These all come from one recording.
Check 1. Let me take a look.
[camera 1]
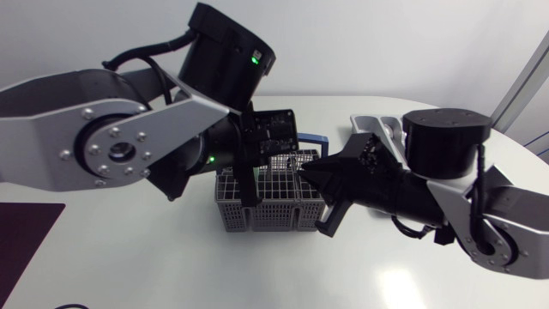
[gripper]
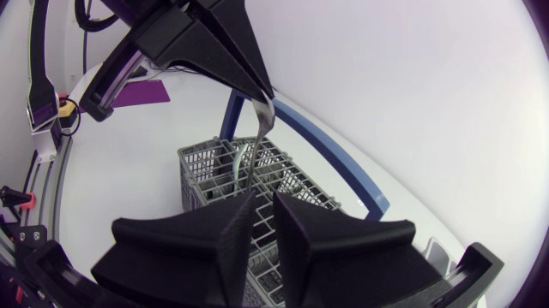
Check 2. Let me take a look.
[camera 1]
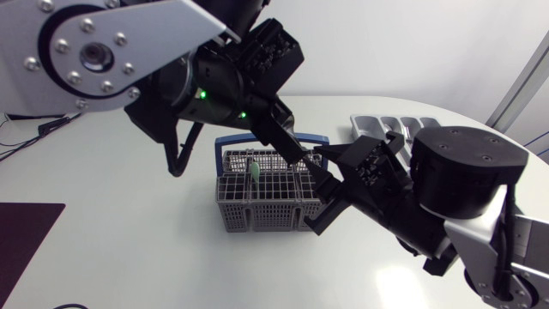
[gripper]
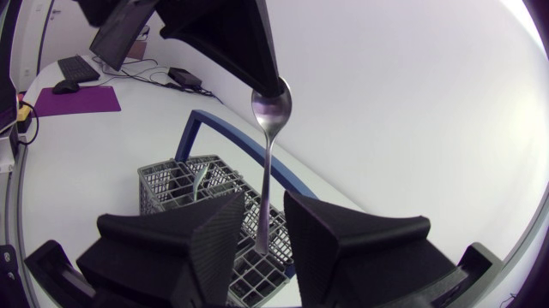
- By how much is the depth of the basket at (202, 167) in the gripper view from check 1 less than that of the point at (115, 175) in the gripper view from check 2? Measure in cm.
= 6.9
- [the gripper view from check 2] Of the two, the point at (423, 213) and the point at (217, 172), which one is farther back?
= point at (423, 213)
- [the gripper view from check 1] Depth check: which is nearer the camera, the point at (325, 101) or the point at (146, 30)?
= point at (146, 30)
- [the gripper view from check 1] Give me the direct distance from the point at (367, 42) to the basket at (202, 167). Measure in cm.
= 69.5
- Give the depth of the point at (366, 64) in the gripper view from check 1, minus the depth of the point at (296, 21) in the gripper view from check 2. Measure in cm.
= -11.9
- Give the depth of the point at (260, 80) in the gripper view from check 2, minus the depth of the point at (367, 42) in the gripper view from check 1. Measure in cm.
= -46.2
